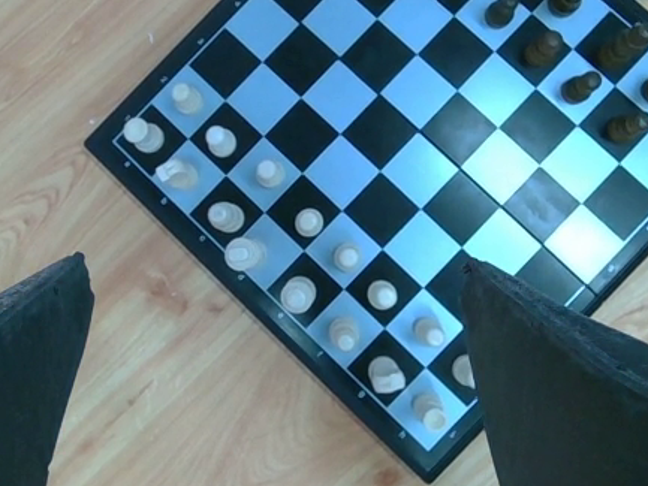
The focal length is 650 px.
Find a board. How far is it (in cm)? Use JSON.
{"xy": [385, 132], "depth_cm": 37.5}
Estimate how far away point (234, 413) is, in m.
0.385
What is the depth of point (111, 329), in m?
0.394
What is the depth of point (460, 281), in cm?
36.5
